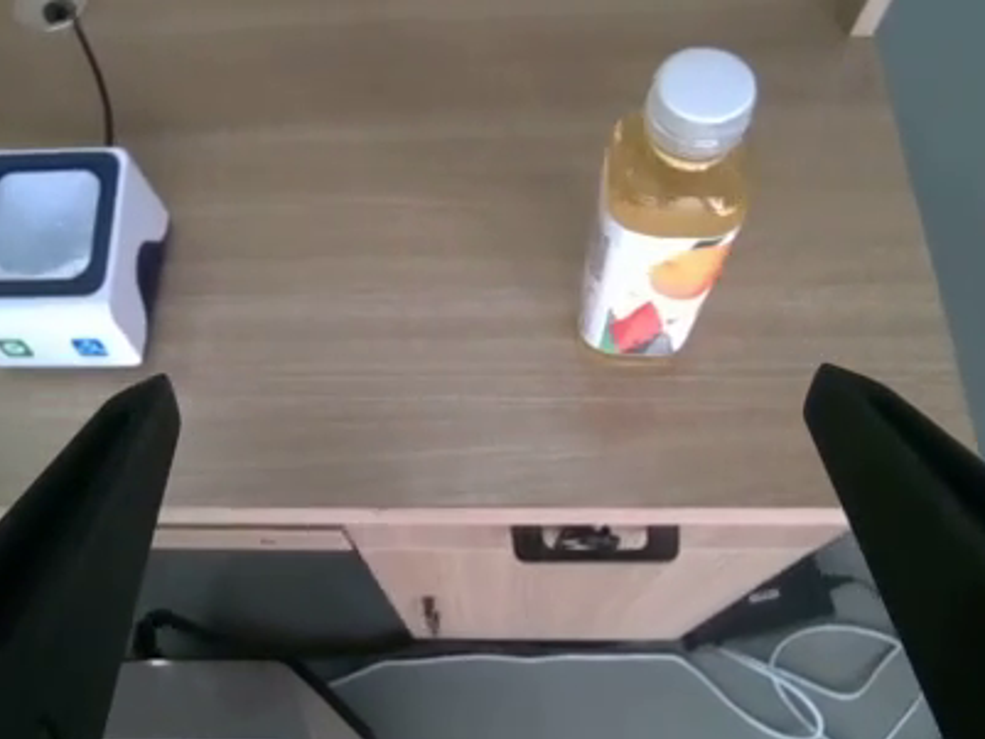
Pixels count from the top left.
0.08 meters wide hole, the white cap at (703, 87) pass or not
Yes
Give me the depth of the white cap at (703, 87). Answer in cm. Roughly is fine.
30 centimeters
